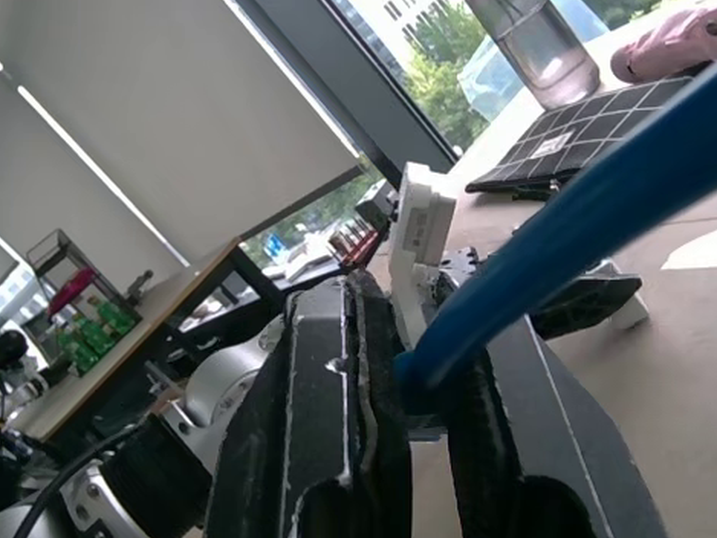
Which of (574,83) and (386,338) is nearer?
(386,338)

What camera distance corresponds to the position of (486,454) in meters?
0.06

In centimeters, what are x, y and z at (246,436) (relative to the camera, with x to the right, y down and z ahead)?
(-1.2, 1.8, 6.4)

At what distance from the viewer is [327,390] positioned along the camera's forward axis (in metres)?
0.07

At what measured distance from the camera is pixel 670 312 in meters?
0.30

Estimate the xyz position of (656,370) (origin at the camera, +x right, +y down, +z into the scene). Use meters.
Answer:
(0.131, 0.045, 0.273)

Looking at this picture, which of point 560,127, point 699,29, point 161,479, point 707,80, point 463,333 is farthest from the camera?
point 560,127

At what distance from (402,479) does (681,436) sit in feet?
0.70

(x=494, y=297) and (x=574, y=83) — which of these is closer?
(x=494, y=297)

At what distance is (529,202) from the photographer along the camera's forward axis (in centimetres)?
52.6

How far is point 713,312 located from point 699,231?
0.07 metres

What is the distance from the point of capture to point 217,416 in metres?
0.30

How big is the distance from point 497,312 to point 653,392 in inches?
9.21

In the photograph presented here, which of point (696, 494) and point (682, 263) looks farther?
point (682, 263)

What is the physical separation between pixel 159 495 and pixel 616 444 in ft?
0.91

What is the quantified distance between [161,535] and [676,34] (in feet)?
1.48

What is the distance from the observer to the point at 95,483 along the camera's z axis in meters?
0.29

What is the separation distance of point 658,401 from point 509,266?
0.23 metres

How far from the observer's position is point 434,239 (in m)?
0.11

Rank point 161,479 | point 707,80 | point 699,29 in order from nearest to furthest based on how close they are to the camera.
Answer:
1. point 707,80
2. point 161,479
3. point 699,29

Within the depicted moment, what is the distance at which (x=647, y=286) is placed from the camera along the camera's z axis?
32.1cm

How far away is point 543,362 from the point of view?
0.07m

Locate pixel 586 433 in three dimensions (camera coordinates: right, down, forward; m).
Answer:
(0.023, 0.017, 0.064)
